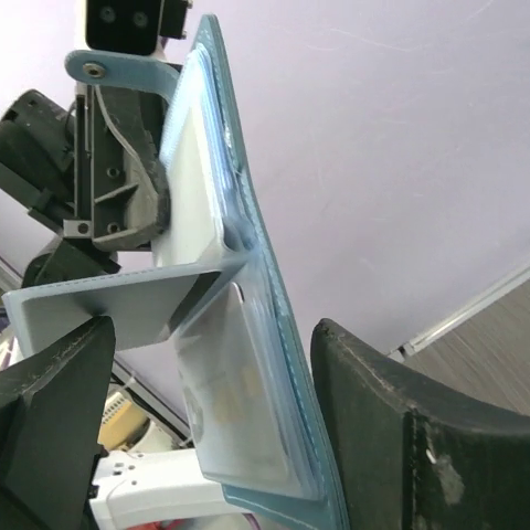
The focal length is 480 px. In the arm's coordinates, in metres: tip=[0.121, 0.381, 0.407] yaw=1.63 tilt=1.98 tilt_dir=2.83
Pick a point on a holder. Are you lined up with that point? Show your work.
Holder: at (284, 331)
Spot straight below the gripper: (208, 328)
Offset right in the image ≈ 0.023 m
Offset up in the image ≈ -0.030 m
Image right, in the arm's axes = (cos(yaw), sin(yaw)) = (cos(1.63), sin(1.63)) = (-0.059, 0.998)
Image up, in the arm's axes = (-sin(yaw), cos(yaw)) = (-0.998, -0.059)
Move = offset right · image right + offset up · image up = 0.023 · (-0.059, 0.998) + (-0.030) · (-0.998, -0.059) = (0.029, 0.025) m
New position = tip + move = (0.121, 0.381) + (0.029, 0.025) = (0.150, 0.406) m
Length of the move = √(0.029² + 0.025²) = 0.038 m
Lined up (within 0.02 m)? 0.038 ≥ 0.02, so no
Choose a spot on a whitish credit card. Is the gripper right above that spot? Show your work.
Whitish credit card: at (243, 381)
Spot straight below the gripper: (208, 328)
Offset right in the image ≈ 0.004 m
Offset up in the image ≈ -0.020 m
Image right, in the arm's axes = (cos(yaw), sin(yaw)) = (cos(1.63), sin(1.63)) = (-0.059, 0.998)
Image up, in the arm's axes = (-sin(yaw), cos(yaw)) = (-0.998, -0.059)
Move = offset right · image right + offset up · image up = 0.004 · (-0.059, 0.998) + (-0.020) · (-0.998, -0.059) = (0.020, 0.005) m
New position = tip + move = (0.121, 0.381) + (0.020, 0.005) = (0.141, 0.386) m
Length of the move = √(0.020² + 0.005²) = 0.021 m
Lined up (within 0.02 m)? 0.021 ≥ 0.02, so no
